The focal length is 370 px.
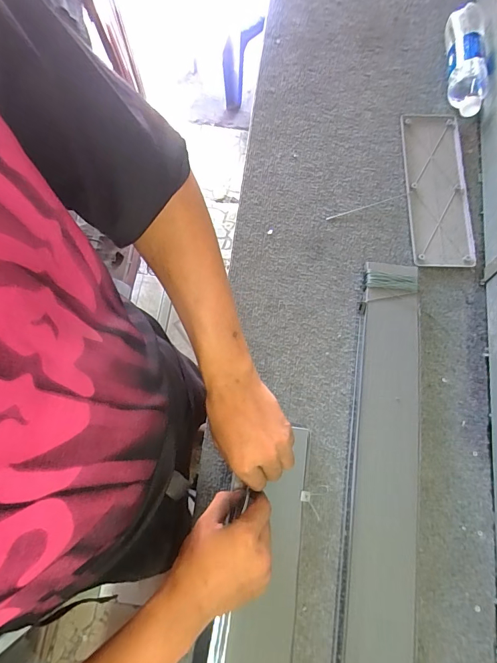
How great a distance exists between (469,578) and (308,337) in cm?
38.0

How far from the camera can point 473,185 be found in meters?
0.62

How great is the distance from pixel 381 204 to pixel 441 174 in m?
0.12

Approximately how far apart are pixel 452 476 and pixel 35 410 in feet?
1.71

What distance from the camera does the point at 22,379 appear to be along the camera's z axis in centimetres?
22.3

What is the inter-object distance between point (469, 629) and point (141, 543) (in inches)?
17.91

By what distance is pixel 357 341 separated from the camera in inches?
21.96

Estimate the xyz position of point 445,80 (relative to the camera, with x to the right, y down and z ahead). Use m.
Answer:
(0.344, -0.435, 0.656)

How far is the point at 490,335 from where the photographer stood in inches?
21.73

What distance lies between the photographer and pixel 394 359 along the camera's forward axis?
0.53 meters

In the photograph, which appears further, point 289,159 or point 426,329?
point 289,159

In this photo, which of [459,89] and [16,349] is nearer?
[16,349]

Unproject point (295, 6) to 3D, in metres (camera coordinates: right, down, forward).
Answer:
(0.091, -0.621, 0.732)

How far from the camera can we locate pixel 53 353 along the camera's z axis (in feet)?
0.80

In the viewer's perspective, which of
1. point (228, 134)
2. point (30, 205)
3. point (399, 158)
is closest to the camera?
point (30, 205)

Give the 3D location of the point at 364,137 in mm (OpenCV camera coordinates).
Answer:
(202, -334, 651)

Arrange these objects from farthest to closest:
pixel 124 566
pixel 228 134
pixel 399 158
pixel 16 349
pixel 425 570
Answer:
pixel 228 134 → pixel 399 158 → pixel 124 566 → pixel 425 570 → pixel 16 349

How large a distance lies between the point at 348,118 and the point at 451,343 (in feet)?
1.40

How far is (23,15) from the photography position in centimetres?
22.9

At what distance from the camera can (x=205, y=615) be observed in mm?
354

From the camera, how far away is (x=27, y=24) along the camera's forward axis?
233 millimetres

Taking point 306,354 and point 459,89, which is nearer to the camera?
point 306,354

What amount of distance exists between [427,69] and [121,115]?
648 mm
